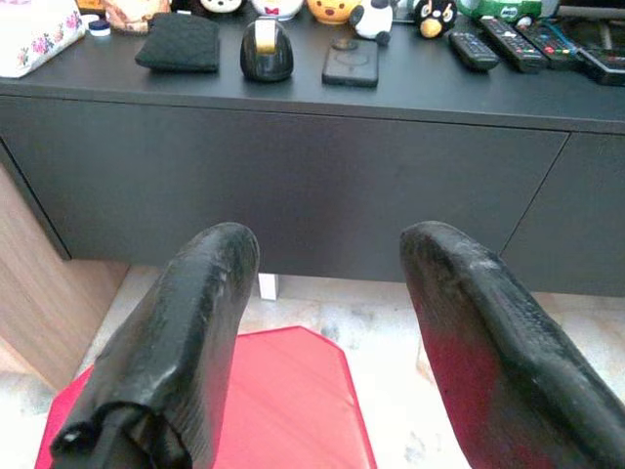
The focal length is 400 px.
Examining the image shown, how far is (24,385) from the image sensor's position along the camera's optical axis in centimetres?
76.4

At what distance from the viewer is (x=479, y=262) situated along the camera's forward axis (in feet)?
0.233

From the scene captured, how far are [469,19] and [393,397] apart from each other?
0.744 metres

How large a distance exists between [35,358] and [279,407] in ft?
1.744

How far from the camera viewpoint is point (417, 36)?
0.621 metres

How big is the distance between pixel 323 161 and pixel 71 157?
0.352 m

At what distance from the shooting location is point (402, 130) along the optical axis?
49.2 cm

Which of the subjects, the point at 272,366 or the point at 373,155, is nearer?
the point at 272,366

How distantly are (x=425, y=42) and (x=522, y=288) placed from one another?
0.630m

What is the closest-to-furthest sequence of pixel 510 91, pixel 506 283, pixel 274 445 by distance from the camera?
pixel 506 283
pixel 274 445
pixel 510 91

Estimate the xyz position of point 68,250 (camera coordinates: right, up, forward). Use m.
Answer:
(-0.429, -0.044, 0.689)

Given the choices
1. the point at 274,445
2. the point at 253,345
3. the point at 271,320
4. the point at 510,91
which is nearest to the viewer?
the point at 274,445

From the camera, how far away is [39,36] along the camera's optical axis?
511 mm

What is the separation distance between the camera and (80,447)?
6.0 cm

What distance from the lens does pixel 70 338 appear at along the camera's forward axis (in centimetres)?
72.6

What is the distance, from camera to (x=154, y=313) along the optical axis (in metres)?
0.061

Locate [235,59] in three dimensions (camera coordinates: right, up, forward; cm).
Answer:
(-10.8, 23.2, 55.0)

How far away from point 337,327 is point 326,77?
0.558 m

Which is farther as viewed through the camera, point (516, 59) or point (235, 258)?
point (516, 59)

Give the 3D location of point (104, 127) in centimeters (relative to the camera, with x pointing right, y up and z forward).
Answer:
(-27.2, 12.8, 51.2)

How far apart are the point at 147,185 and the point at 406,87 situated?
1.267ft

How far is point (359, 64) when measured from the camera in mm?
523
